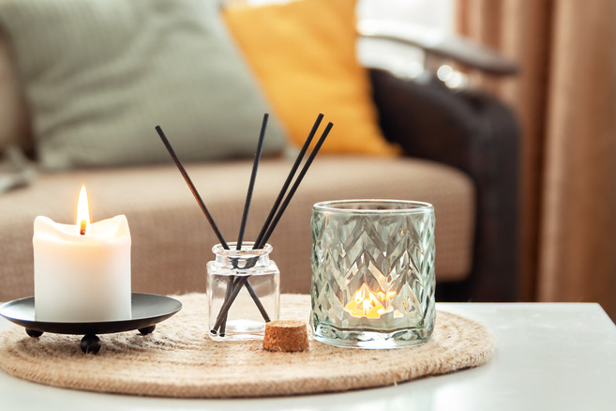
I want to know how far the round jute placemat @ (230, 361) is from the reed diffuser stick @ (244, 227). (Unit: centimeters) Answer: around 10.5 cm
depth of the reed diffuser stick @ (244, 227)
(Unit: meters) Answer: around 0.966 m
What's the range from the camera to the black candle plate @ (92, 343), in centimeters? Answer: around 92.8 cm
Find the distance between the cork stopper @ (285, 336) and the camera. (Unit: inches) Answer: around 36.8 in
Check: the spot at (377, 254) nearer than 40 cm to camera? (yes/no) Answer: no
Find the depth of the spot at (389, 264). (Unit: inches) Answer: around 37.0 in
